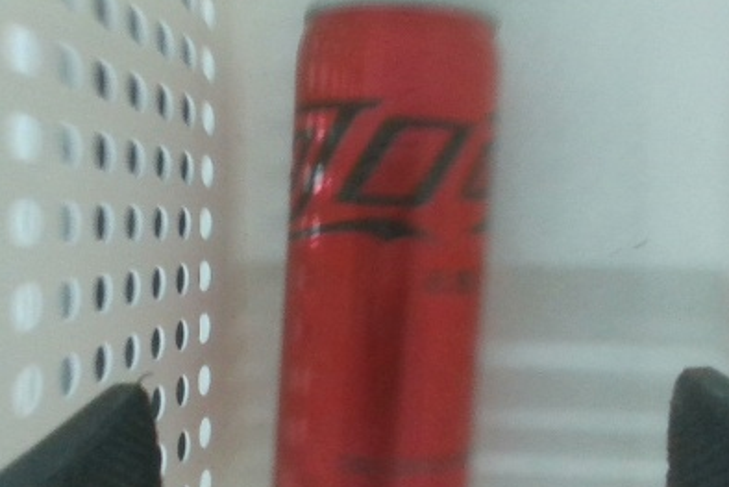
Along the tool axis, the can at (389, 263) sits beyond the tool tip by 0.09 m.
